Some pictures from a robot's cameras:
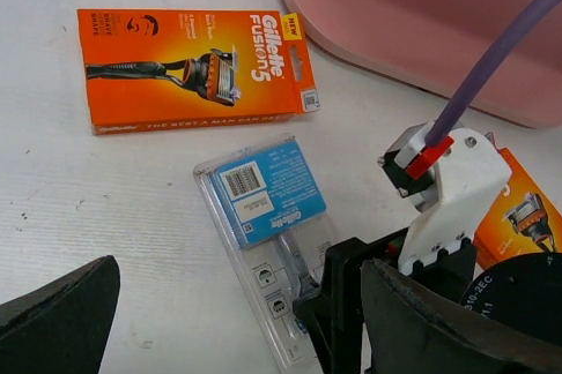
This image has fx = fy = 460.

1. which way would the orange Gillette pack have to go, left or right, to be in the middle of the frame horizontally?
Right
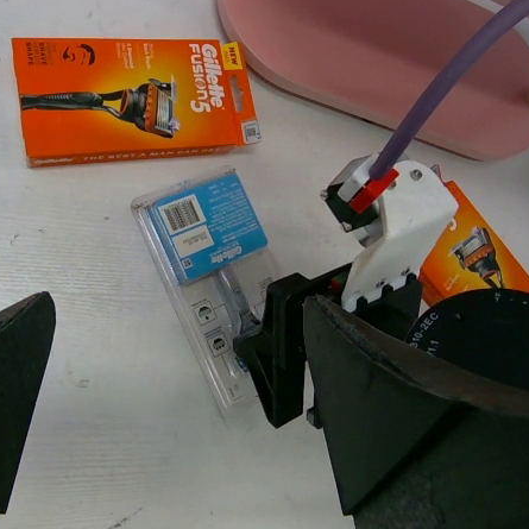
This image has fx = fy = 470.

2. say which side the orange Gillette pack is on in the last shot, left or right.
Left
